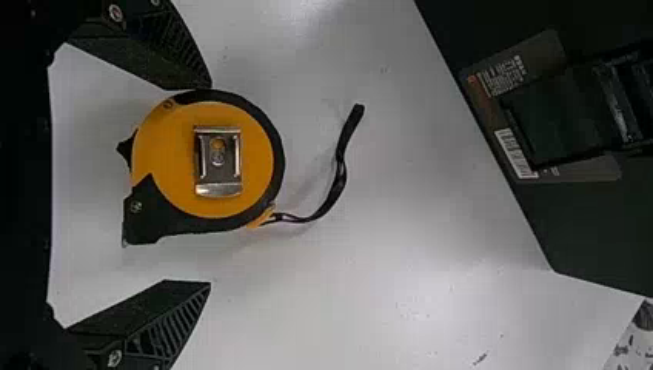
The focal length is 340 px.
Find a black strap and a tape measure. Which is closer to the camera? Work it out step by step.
Black strap: pixel (279, 218), depth ≈ 20.6 cm
Tape measure: pixel (202, 151), depth ≈ 15.9 cm
Depths: 15.9 < 20.6
Closer to the camera: tape measure
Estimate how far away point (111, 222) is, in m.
0.179
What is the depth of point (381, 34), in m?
0.251
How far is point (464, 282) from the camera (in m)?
0.277
